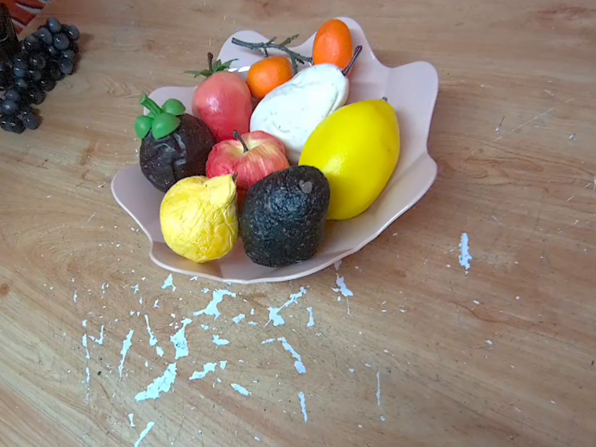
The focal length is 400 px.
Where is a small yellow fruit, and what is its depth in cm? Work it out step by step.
Position in the image: (200, 202)
Edges: (160, 219), (237, 217)
Size in pixels = sqrt((237 - 160)**2 + (219 - 217)**2) = 77 px
Physical size ~ 5.0 cm
Depth = focal length * physical size / size in pixels = 400 * 5.0 / 77 = 26.0 cm
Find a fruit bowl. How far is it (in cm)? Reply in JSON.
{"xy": [404, 84], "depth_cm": 31.0}
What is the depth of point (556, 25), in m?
0.37
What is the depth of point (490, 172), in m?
0.32
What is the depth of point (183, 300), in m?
0.34
